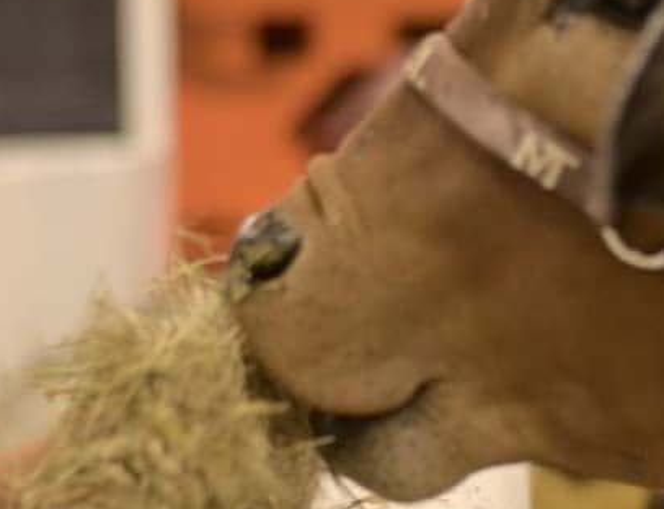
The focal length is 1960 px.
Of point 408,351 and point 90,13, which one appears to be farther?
point 90,13

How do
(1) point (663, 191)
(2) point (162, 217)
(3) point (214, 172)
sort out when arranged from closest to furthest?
(1) point (663, 191), (2) point (162, 217), (3) point (214, 172)

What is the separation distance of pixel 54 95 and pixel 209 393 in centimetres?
727

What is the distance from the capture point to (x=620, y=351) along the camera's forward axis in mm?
1108

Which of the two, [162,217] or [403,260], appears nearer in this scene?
[403,260]

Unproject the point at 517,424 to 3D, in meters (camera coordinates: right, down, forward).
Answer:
(0.11, 0.10, 1.14)

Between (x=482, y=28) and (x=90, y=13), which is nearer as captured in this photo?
(x=482, y=28)

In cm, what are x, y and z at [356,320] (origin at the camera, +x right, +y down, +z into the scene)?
(1, 4, 112)

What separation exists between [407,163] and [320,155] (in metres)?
0.11

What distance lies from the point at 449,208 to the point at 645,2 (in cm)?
16

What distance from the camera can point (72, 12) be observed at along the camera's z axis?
8.34m

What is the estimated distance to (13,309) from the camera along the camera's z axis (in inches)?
141

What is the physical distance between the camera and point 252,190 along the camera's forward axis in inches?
426

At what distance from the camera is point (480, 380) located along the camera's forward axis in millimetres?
1131

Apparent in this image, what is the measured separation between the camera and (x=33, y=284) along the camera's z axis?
13.0 feet

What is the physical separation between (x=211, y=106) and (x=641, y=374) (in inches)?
382

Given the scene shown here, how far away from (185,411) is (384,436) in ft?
0.45

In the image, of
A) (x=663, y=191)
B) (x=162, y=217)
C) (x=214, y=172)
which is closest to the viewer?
(x=663, y=191)

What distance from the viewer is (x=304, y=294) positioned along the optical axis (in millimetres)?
1129

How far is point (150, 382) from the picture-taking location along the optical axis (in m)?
1.08

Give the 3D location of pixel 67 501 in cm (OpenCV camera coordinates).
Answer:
(-14, 13, 103)

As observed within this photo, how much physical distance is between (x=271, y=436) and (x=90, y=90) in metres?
7.34

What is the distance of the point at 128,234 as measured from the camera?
613 cm
